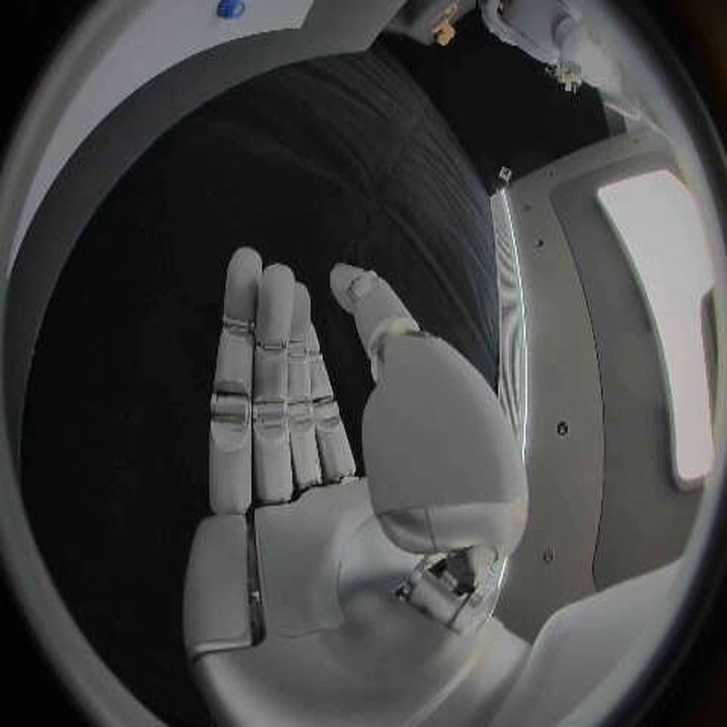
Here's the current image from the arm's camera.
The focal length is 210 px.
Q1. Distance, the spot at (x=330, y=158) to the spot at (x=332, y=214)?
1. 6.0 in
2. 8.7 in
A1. 2. 8.7 in

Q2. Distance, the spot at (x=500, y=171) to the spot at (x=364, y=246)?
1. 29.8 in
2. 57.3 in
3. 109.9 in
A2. 3. 109.9 in

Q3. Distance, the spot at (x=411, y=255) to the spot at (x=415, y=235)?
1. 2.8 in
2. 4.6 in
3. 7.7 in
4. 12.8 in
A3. 2. 4.6 in

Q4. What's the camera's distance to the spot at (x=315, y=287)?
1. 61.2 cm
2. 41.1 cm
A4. 1. 61.2 cm

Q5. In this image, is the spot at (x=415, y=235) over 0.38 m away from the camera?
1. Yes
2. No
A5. 1. Yes

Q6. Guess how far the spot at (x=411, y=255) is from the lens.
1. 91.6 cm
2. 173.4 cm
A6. 1. 91.6 cm

